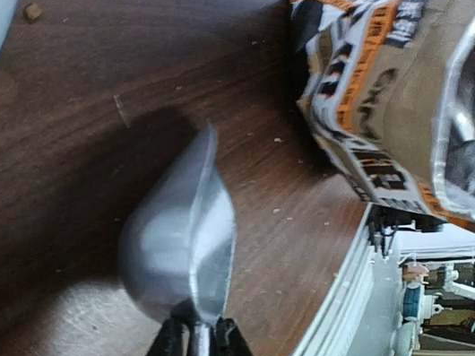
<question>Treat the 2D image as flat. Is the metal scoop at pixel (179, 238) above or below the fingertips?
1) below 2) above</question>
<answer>2</answer>
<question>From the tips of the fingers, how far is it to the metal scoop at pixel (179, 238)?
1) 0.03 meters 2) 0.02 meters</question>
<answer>1</answer>
